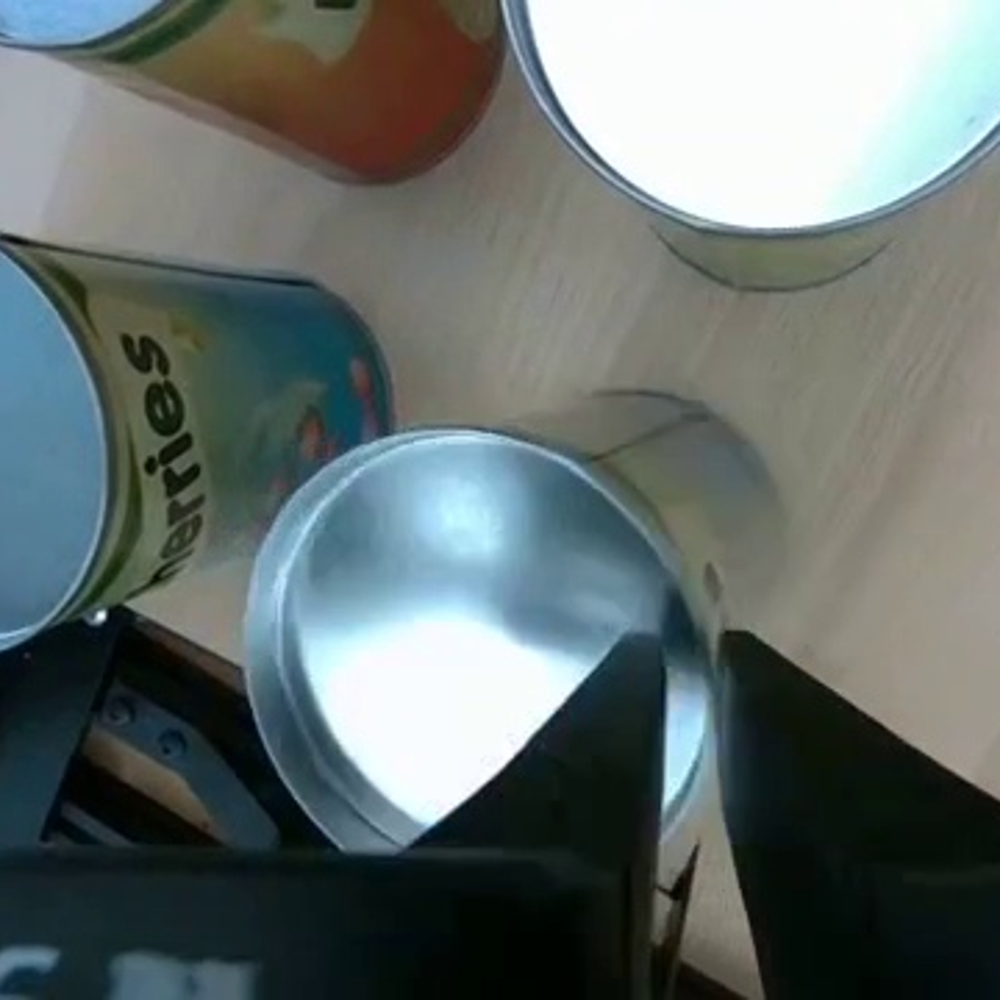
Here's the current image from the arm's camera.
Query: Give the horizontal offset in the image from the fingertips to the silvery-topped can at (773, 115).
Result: Right 1.0 centimeters
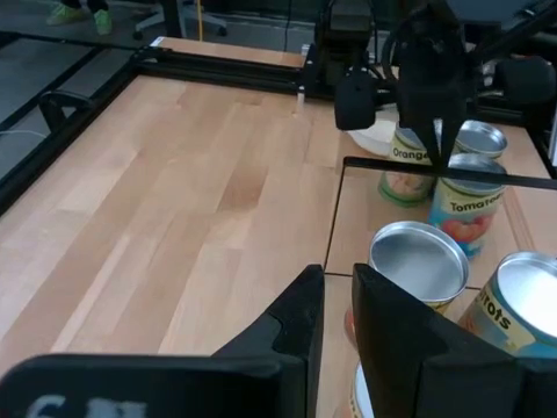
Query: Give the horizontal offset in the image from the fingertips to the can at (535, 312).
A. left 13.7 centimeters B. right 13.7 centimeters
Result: B. right 13.7 centimeters
